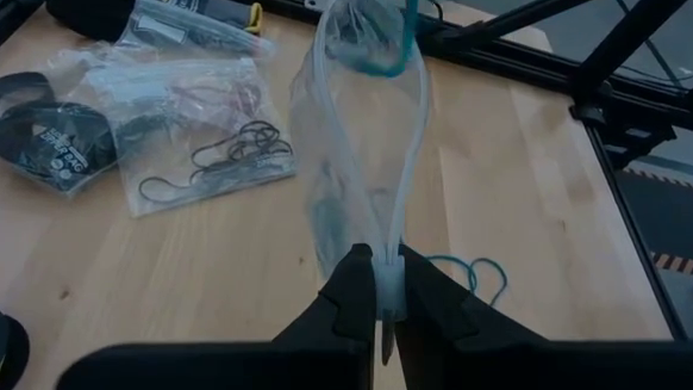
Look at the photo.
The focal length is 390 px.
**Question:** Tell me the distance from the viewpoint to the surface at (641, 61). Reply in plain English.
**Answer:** The camera sees the surface at (641, 61) at a depth of 2.412 m.

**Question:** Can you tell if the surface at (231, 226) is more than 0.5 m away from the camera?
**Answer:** No.

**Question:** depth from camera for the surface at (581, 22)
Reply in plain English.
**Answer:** Measured from the camera, the surface at (581, 22) is 2.551 m away.

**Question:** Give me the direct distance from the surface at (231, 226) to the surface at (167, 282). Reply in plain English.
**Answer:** As the crow flies, the surface at (231, 226) to the surface at (167, 282) is 0.068 m.

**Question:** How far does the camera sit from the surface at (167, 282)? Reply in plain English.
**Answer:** The distance between the lens and the surface at (167, 282) is 0.299 m.

